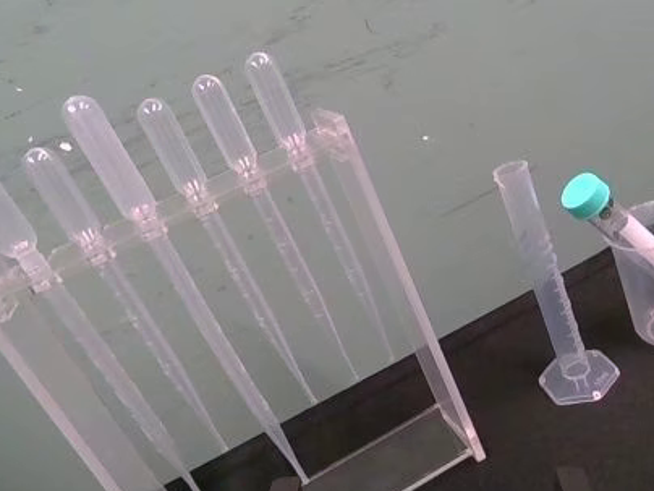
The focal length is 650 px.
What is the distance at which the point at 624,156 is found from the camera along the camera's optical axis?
0.675 meters

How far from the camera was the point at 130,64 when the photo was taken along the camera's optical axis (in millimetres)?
561

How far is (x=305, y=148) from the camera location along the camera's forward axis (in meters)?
0.284

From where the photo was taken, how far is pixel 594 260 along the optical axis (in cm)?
41.1

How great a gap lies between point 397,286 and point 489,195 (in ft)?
1.286

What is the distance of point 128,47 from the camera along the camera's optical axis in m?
0.557

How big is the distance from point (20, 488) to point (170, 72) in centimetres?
43.0

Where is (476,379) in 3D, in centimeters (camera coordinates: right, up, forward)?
(8.6, -7.7, 36.0)

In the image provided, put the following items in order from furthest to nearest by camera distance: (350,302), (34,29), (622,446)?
(350,302) > (34,29) > (622,446)

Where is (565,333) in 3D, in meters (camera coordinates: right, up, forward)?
(0.116, -0.043, 0.301)

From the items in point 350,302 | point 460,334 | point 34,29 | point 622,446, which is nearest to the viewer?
point 622,446

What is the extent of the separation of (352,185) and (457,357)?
0.156 metres

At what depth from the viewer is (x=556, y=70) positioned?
0.631 m

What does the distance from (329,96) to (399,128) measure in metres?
0.074

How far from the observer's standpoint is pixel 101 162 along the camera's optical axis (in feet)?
0.837

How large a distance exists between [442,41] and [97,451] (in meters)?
0.469

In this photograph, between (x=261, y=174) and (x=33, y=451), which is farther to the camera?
(x=33, y=451)

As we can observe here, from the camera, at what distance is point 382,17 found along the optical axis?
1.917 ft

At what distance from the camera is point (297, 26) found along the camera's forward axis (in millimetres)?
574

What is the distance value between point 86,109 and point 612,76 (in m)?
0.568

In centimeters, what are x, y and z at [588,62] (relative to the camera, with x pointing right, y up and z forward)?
(26.8, 18.9, 63.4)

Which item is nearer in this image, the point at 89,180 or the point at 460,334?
the point at 460,334

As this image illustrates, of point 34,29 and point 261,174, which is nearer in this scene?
point 261,174
